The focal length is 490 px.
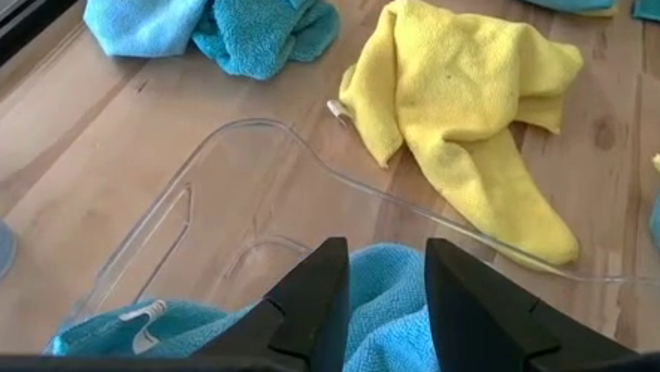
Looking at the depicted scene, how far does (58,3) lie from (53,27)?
24mm

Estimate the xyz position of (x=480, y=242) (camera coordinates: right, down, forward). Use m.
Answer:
(0.107, 0.040, 0.341)

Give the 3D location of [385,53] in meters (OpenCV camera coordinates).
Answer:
(0.046, -0.107, 0.388)

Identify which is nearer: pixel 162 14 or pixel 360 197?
pixel 360 197

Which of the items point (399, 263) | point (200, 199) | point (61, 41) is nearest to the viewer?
point (399, 263)

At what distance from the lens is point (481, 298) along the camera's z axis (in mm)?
74

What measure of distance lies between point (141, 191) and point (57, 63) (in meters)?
0.147

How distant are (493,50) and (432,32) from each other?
5.1 cm

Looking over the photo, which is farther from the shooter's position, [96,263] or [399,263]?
[96,263]

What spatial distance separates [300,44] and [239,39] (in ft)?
0.211

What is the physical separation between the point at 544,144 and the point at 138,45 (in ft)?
1.106

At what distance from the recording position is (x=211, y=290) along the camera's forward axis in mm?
310

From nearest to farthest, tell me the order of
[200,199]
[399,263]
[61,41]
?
[399,263] → [200,199] → [61,41]

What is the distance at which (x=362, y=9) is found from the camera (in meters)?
0.462

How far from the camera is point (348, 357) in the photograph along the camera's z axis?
0.242 meters

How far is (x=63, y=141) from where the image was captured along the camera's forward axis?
0.360 m

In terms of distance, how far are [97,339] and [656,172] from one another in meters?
0.415

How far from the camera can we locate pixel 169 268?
0.316 meters

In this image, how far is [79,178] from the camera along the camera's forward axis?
344 millimetres

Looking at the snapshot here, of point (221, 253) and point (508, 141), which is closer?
point (221, 253)

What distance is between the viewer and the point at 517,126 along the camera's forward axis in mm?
400

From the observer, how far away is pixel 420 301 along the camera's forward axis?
0.818 feet

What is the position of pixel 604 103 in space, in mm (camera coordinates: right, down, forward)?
(247, -74, 423)
